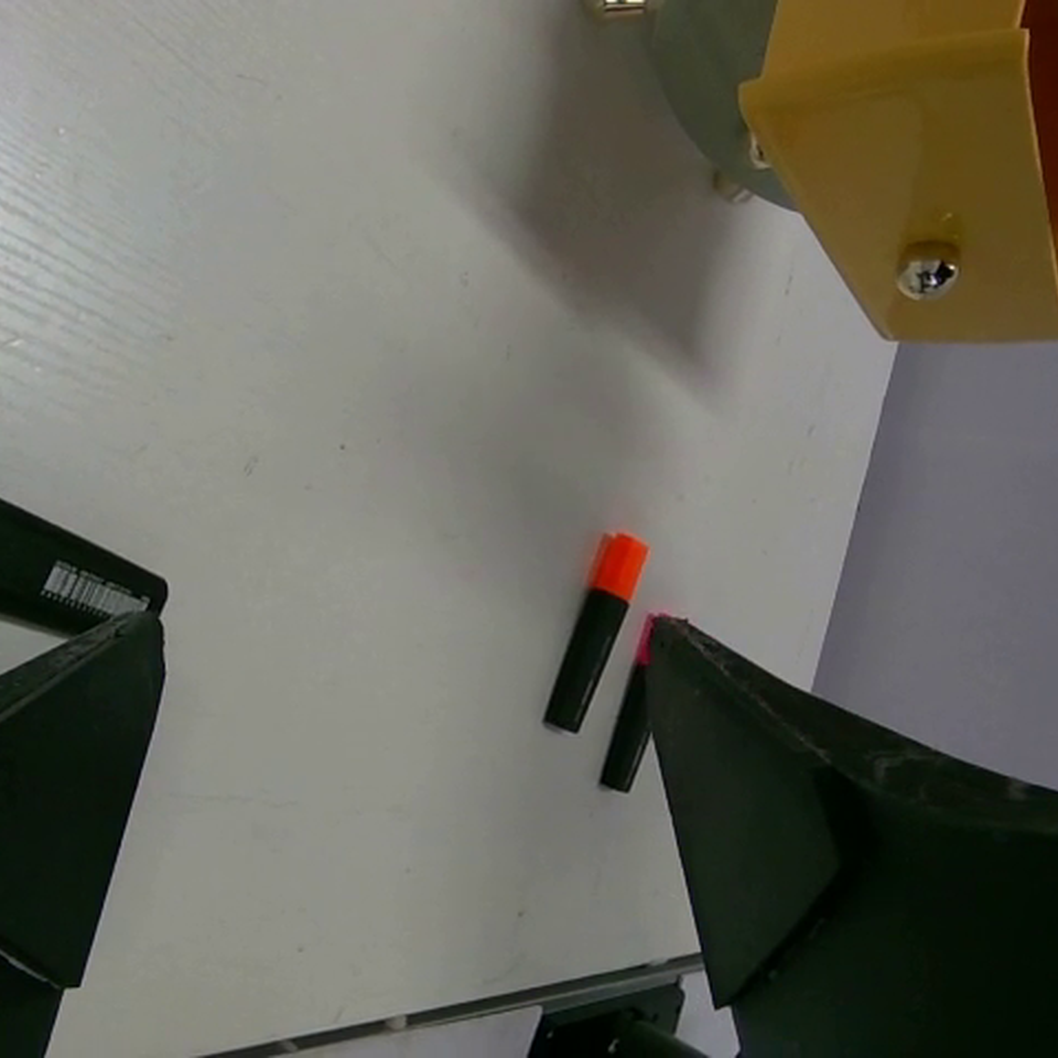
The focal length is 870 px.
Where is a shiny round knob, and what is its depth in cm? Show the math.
Pixel: (929, 270)
Edges: (929, 243), (929, 298)
Size in the image = 298 - 243 = 55 px
Real size ≈ 2.1 cm
Depth = focal length × real size / size in the image = 870 × 2.1 / 55 = 33.2 cm
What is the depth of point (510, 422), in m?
0.380
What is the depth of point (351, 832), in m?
0.347
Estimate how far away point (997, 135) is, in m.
0.262
